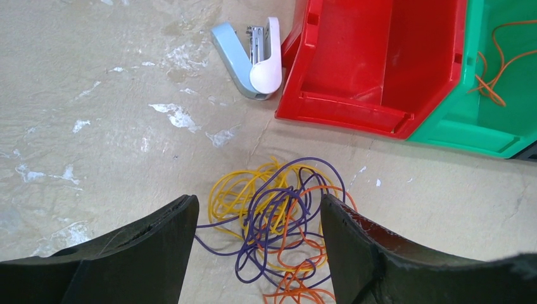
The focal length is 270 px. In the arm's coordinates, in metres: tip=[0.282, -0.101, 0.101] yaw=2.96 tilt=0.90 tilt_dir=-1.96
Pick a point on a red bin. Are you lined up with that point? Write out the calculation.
Red bin: at (354, 70)
Spot straight below the gripper: (237, 188)
Offset right in the image ≈ 0.111 m
Offset up in the image ≈ 0.110 m
Image right, in the arm's axes = (cos(yaw), sin(yaw)) = (cos(2.96), sin(2.96)) = (-0.984, 0.181)
Image up, in the arm's axes = (-sin(yaw), cos(yaw)) = (-0.181, -0.984)
Move = offset right · image right + offset up · image up = 0.111 · (-0.984, 0.181) + 0.110 · (-0.181, -0.984) = (-0.129, -0.088) m
New position = tip + move = (0.282, -0.101) + (-0.129, -0.088) = (0.153, -0.189) m
Length of the move = √((-0.129)² + (-0.088)²) = 0.156 m
Lined up (within 0.02 m)? 0.156 ≥ 0.02, so no
